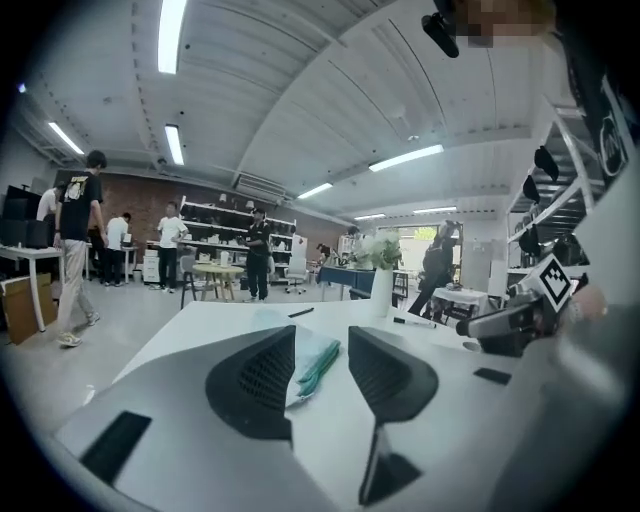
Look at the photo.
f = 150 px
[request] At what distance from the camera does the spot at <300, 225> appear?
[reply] around 5.0 m
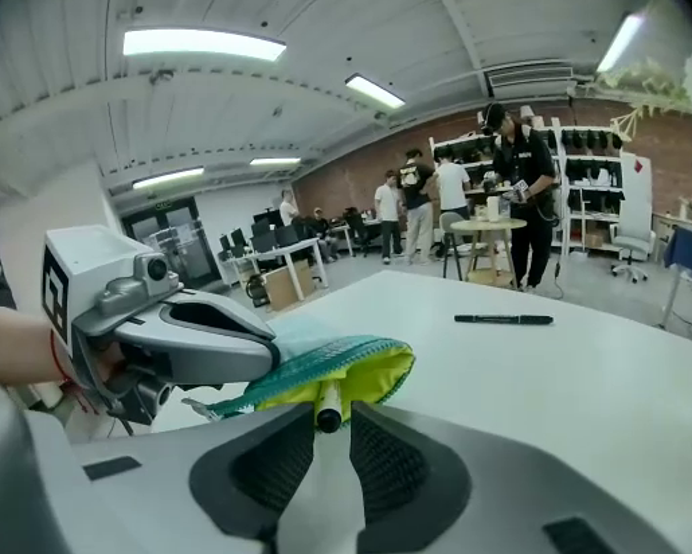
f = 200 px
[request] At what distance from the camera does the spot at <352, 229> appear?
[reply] around 4.6 m
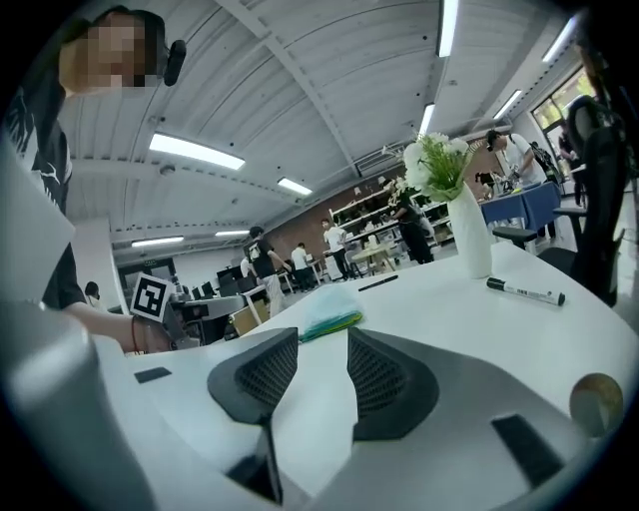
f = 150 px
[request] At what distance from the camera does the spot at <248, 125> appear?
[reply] around 1.5 m
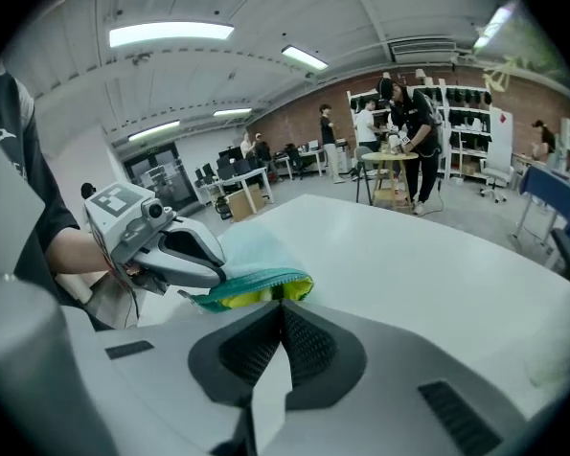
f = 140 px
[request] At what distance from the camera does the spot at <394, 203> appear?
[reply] around 1.3 m
